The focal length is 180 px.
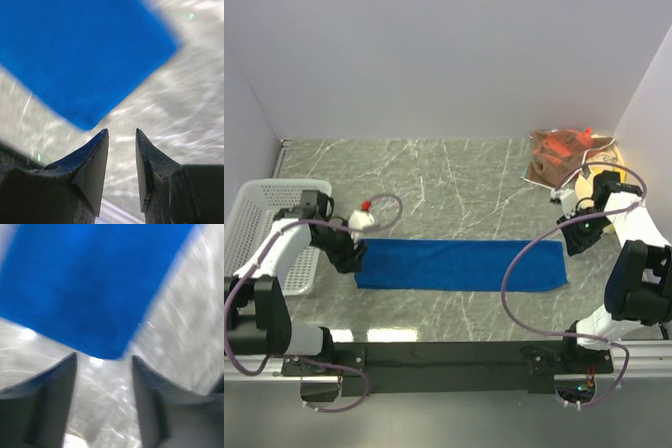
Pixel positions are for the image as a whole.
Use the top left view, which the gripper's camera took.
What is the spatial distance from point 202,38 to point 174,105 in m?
0.07

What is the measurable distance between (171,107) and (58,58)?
13.3 cm

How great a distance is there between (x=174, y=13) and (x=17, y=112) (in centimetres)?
22.7

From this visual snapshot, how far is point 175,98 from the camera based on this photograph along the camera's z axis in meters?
0.20

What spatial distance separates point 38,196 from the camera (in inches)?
1.76

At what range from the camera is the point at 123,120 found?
0.23 m

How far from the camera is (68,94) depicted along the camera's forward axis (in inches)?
8.63

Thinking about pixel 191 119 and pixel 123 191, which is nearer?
pixel 191 119

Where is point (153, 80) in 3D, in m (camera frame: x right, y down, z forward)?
(0.044, -0.033, 0.190)

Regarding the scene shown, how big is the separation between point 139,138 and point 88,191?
52mm

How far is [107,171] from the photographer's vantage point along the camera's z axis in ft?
0.97

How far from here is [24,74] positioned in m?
0.22

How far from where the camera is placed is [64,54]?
0.19 m

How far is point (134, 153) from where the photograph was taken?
10.21 inches

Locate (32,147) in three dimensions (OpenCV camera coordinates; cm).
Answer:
(-12.3, 5.5, 29.6)

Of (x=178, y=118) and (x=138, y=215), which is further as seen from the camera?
(x=138, y=215)

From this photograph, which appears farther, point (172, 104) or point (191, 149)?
point (191, 149)
